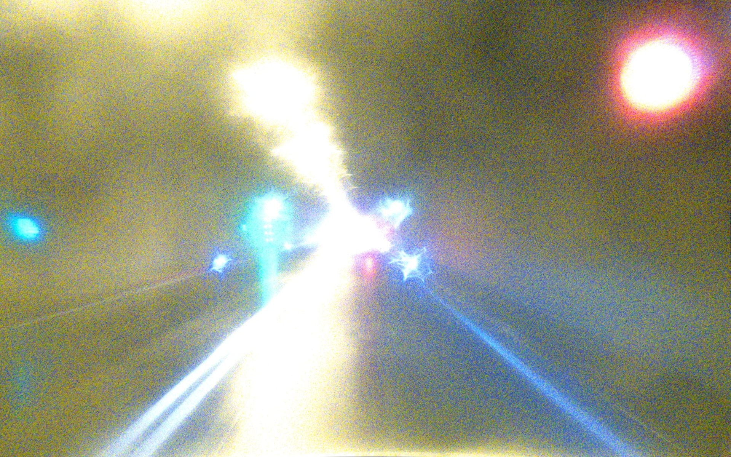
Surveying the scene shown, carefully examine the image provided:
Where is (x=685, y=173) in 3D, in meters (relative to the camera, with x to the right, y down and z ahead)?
(3.52, -0.54, 6.91)

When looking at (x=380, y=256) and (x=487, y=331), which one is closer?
(x=487, y=331)

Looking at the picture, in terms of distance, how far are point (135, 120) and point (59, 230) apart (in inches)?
180

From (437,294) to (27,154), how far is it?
9229 mm

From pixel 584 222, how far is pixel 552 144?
2024mm

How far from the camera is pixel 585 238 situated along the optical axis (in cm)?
970

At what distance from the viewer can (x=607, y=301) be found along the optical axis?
8547 mm

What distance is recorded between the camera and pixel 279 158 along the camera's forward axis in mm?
33005

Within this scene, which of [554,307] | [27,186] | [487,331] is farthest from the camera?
[27,186]

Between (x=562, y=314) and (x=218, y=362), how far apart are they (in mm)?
5521

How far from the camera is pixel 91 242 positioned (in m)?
15.6

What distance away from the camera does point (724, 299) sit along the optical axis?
5.99 meters

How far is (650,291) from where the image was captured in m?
7.42

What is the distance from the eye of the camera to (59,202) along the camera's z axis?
1377 centimetres

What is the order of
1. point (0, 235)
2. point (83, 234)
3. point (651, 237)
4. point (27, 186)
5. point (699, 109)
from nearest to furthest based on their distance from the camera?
point (699, 109), point (651, 237), point (0, 235), point (27, 186), point (83, 234)

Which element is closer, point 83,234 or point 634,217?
point 634,217

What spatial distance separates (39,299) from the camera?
12258mm

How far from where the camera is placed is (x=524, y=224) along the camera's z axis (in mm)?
13322

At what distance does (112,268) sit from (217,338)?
33.5ft

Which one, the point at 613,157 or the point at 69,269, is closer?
the point at 613,157

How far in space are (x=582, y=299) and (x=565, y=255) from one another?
136 centimetres

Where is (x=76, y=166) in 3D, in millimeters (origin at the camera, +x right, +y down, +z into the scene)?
(-7055, -1334, 14692)

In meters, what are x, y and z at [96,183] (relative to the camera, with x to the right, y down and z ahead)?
(-7.11, -1.01, 15.90)
